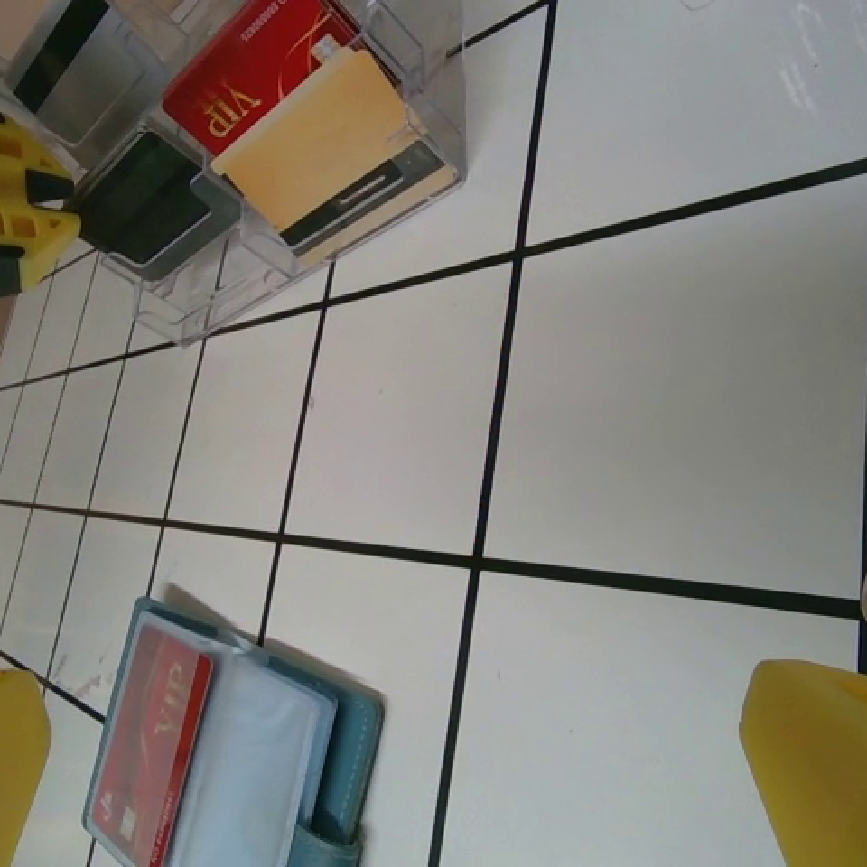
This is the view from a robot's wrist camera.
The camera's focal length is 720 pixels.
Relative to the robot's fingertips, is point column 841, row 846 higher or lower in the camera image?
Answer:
lower
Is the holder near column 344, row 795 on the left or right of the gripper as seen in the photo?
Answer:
left
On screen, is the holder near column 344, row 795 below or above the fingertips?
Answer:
below
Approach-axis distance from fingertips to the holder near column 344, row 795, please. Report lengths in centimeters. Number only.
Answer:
7.9
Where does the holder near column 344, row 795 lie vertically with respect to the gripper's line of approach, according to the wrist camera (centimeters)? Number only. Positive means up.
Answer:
-12.3
